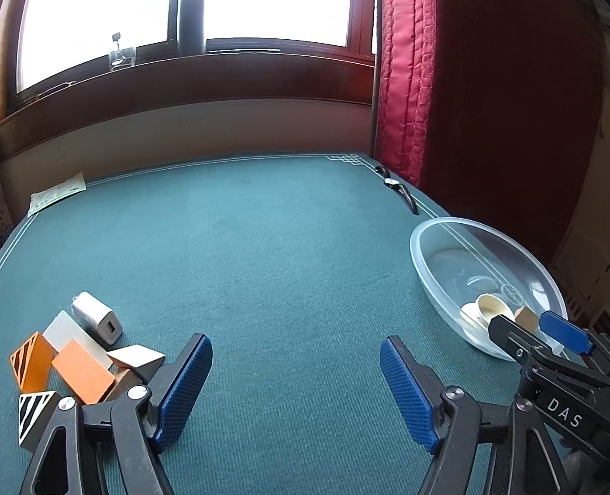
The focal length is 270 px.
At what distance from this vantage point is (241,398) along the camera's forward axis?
0.156 metres

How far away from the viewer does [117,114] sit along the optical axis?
430 mm

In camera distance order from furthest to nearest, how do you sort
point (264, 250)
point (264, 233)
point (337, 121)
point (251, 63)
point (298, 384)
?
point (337, 121) → point (251, 63) → point (264, 233) → point (264, 250) → point (298, 384)

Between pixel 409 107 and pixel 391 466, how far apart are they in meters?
0.551

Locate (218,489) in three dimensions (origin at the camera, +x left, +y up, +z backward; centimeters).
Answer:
(4.9, -14.0, -10.1)

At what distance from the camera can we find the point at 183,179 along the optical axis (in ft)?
1.406

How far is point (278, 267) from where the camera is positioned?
0.266 metres

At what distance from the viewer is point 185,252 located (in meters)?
0.272

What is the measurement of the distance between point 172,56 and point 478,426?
0.717 m

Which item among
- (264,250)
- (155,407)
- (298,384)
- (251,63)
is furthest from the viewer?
(251,63)

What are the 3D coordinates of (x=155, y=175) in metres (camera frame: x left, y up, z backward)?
(0.280, 0.140, -0.440)

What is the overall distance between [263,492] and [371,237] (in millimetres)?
289

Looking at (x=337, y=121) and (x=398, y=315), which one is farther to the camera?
(x=337, y=121)

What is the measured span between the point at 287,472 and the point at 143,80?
67.2 cm

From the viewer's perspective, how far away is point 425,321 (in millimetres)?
225

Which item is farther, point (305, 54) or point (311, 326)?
point (305, 54)

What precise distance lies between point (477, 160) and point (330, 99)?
371 mm

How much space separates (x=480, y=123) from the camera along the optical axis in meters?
0.430

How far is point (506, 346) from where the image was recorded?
0.124 meters

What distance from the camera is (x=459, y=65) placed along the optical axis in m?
0.353

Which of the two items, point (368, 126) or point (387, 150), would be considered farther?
point (368, 126)

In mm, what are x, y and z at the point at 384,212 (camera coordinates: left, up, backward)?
(-118, 53, -386)

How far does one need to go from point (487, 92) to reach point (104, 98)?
0.811m
